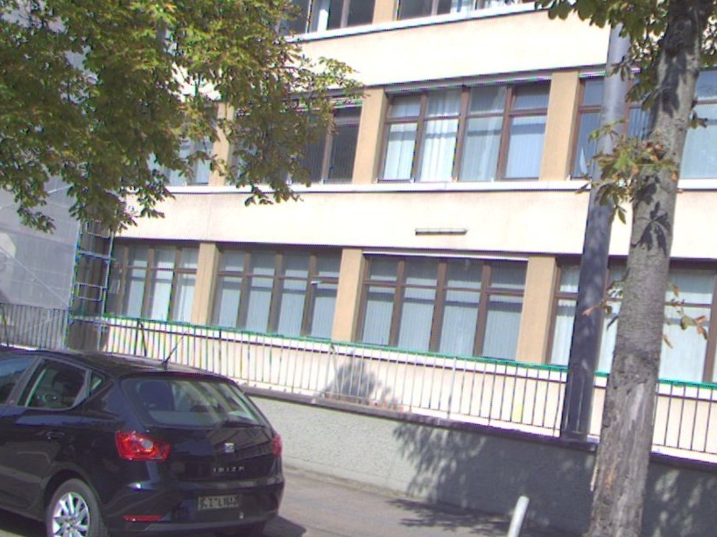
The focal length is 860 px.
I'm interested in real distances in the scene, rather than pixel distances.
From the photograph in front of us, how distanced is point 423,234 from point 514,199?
2689 millimetres

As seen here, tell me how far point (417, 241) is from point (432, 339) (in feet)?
7.98

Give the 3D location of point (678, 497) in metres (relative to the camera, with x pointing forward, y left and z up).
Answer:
(8.00, -3.14, -2.15)

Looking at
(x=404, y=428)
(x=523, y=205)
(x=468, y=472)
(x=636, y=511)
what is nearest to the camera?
(x=636, y=511)

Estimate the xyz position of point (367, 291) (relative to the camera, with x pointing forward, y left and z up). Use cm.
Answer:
(2376, -27, -62)

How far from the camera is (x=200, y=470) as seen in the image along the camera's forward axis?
20.7ft

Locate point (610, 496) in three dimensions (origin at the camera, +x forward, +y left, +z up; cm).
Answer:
(443, -135, -117)

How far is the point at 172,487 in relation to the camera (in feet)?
19.7

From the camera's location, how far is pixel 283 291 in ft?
85.4

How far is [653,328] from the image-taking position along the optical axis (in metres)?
4.48

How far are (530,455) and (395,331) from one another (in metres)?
13.5

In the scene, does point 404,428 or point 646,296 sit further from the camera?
point 404,428

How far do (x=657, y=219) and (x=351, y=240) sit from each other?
19.3m

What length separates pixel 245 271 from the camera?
2672 cm

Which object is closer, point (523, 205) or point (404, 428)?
point (404, 428)

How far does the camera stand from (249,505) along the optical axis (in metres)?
6.58

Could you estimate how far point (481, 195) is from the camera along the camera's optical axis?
21.2 metres

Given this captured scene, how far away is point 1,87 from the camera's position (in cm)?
1146

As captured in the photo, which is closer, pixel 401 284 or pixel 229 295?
pixel 401 284

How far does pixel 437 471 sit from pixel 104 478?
4.73 metres

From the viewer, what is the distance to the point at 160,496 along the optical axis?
6090 millimetres

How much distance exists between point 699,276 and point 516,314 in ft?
15.2

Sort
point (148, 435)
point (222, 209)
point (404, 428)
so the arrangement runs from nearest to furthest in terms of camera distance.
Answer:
point (148, 435)
point (404, 428)
point (222, 209)
